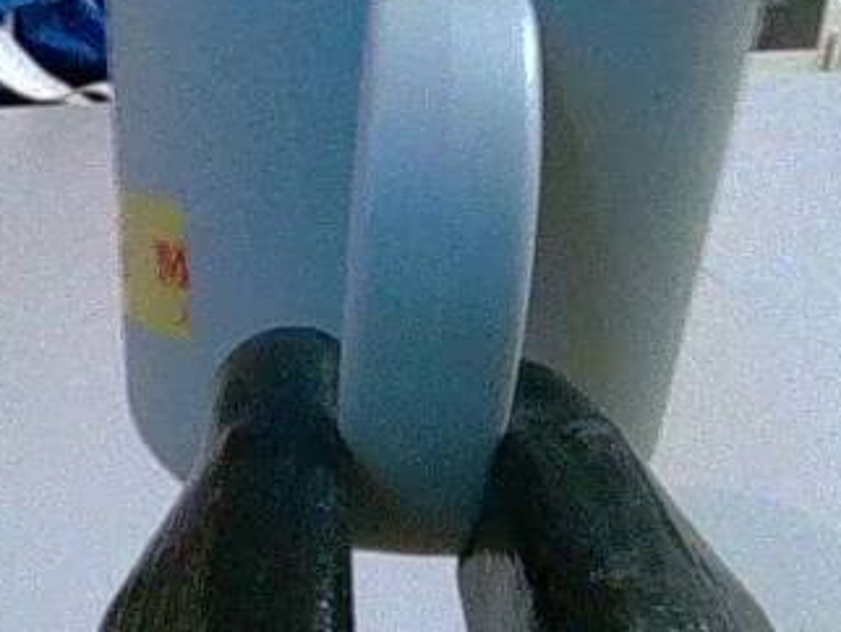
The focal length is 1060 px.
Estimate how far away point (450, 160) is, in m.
0.078
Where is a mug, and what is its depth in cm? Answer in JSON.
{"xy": [424, 108], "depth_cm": 8.1}
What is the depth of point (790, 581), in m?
0.274
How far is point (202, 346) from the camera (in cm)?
12.7
